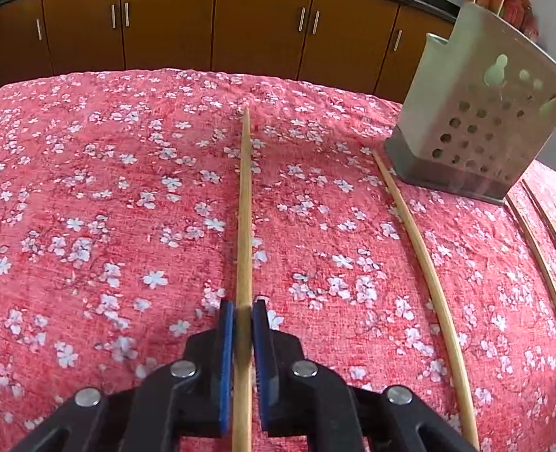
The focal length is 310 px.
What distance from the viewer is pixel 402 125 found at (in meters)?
0.223

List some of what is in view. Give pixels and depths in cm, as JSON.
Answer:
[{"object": "chopstick", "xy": [243, 219], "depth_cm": 16.2}]

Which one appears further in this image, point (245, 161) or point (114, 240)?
point (245, 161)

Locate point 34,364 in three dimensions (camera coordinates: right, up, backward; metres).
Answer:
(-0.102, -0.059, -0.090)

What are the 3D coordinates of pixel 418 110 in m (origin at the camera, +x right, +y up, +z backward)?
(0.105, 0.084, -0.200)

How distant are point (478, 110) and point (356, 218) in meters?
0.121

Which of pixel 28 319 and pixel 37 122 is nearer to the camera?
pixel 28 319

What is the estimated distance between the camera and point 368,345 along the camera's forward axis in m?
0.130

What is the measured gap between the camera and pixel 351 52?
1.168 meters

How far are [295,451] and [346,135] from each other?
22.5 centimetres

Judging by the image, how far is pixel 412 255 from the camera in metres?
0.172

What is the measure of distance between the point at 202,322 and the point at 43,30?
4.928ft

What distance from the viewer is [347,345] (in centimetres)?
12.9

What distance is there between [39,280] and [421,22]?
60.03 inches

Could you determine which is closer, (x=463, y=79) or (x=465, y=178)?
(x=463, y=79)

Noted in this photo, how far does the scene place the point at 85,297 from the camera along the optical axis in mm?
117

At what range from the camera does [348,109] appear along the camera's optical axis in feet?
0.915

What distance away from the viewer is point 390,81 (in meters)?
1.285
